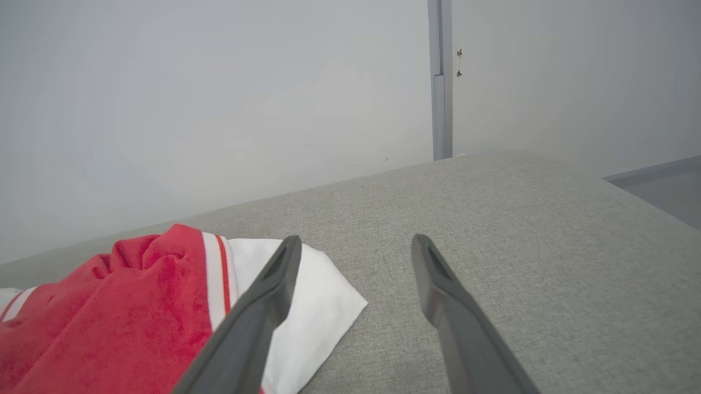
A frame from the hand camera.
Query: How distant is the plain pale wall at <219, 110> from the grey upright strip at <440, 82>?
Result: approx. 42.4 centimetres
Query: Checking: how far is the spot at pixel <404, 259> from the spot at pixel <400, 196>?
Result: approx. 10.6 centimetres
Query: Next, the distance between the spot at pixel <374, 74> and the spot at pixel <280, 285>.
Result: approx. 47.3 centimetres
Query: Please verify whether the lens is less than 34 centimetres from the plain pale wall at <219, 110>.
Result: no
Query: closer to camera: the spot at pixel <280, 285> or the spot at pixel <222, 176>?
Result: the spot at pixel <280, 285>
